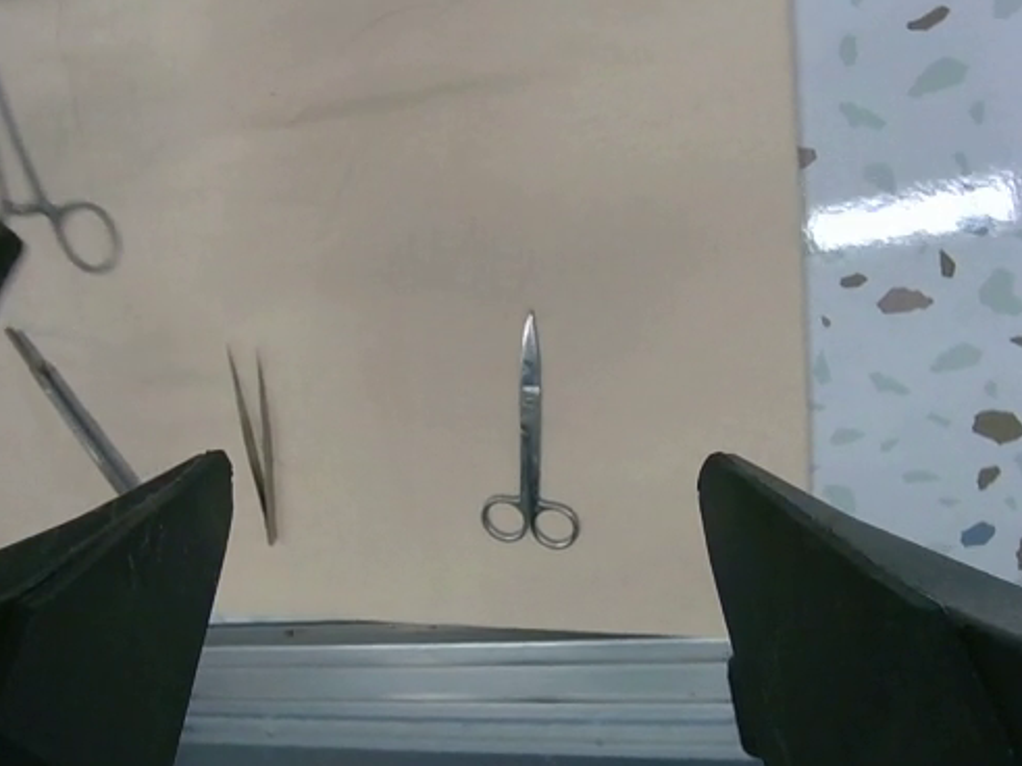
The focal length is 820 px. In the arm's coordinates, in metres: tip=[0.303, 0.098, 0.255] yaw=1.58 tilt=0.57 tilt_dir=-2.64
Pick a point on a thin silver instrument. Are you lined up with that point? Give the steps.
Thin silver instrument: at (111, 465)
Spot straight below the gripper: (627, 219)
Offset right in the picture: about -0.313 m
Offset up in the picture: about -0.172 m
Picture right, in the arm's axes = (cos(yaw), sin(yaw)) = (cos(1.58), sin(1.58)) = (-0.009, 1.000)
Picture up, in the arm's axes = (-sin(yaw), cos(yaw)) = (-1.000, -0.009)
Move = offset right * picture right + offset up * picture up = -0.313 * (-0.009, 1.000) + (-0.172) * (-1.000, -0.009) = (0.175, -0.311) m
Goal = tip + move = (0.303, 0.098) + (0.175, -0.311) = (0.478, -0.213) m
Distance to move = sqrt(0.175^2 + (-0.311)^2) = 0.357 m
Lined up (within 0.02 m)? 0.357 >= 0.02, so no
